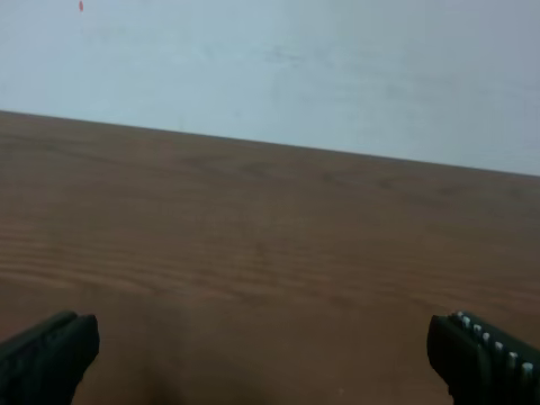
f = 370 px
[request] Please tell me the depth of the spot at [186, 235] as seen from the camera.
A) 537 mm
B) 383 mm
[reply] B) 383 mm
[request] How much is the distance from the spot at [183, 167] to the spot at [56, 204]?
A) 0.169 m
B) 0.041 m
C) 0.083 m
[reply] A) 0.169 m
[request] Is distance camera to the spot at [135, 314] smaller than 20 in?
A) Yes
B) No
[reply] A) Yes
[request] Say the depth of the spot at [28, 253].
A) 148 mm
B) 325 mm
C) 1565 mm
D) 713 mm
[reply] B) 325 mm
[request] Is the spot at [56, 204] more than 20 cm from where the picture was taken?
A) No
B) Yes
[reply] B) Yes
